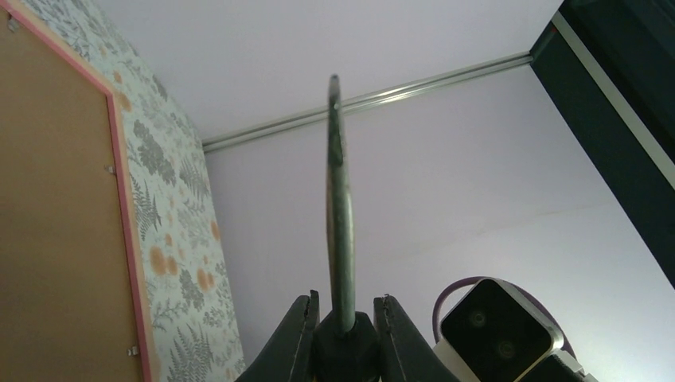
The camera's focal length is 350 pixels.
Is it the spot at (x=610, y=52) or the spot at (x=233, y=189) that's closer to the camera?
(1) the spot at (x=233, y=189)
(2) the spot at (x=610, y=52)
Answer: (1) the spot at (x=233, y=189)
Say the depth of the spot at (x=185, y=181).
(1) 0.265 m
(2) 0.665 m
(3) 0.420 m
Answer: (2) 0.665 m
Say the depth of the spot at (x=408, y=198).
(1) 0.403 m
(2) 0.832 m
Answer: (2) 0.832 m
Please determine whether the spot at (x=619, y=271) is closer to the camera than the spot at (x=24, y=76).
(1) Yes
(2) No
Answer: (2) No
